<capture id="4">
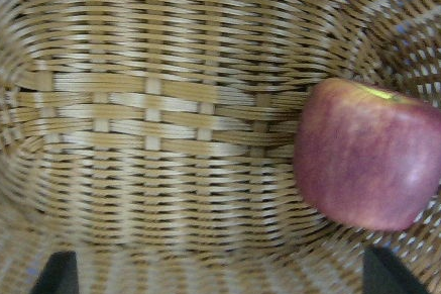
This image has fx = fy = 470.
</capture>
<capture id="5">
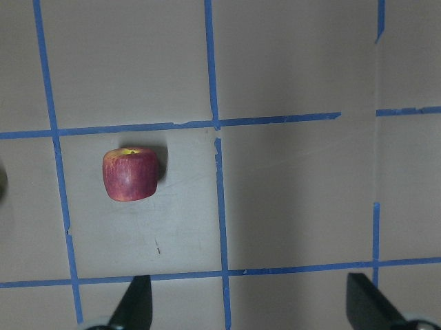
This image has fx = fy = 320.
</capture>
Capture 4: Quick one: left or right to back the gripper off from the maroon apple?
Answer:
Left
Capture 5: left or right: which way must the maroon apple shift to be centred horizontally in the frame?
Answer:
Right
